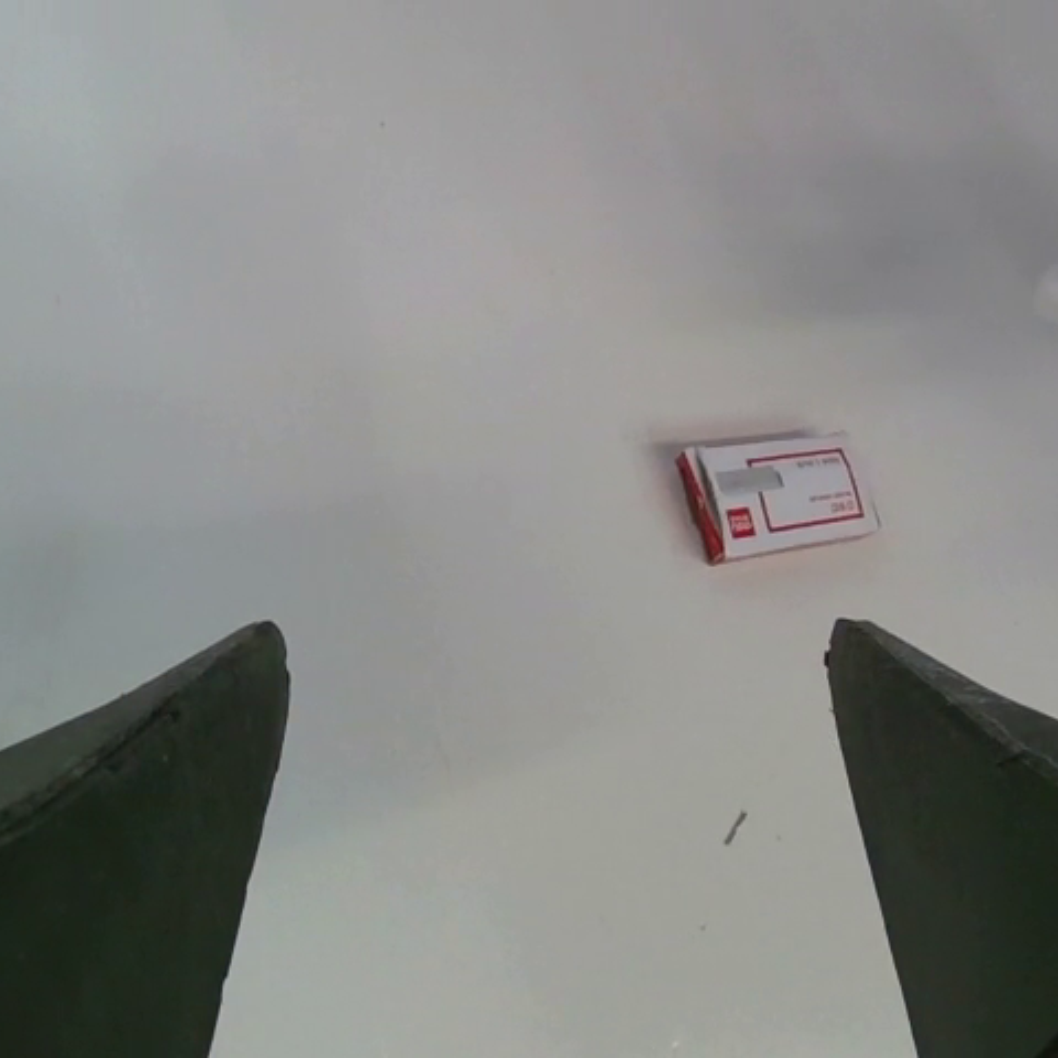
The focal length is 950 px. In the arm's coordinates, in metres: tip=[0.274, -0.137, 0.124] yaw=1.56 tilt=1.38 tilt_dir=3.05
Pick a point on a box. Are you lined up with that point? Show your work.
Box: pixel (774, 490)
Spot straight below the gripper: (392, 797)
Error right in the image ≈ 0.118 m
Error up in the image ≈ 0.108 m
Image right, in the arm's axes = (cos(yaw), sin(yaw)) = (cos(1.56), sin(1.56)) = (0.011, 1.000)
Image up, in the arm's axes = (-sin(yaw), cos(yaw)) = (-1.000, 0.011)
Move = error right × image right + error up × image up = 0.118 × (0.011, 1.000) + 0.108 × (-1.000, 0.011) = (-0.107, 0.119) m
New position = tip + move = (0.274, -0.137) + (-0.107, 0.119) = (0.167, -0.018) m
Distance to move = √((-0.107)² + 0.119²) = 0.160 m
Lined up (within 0.02 m)? 0.160 ≥ 0.02, so no
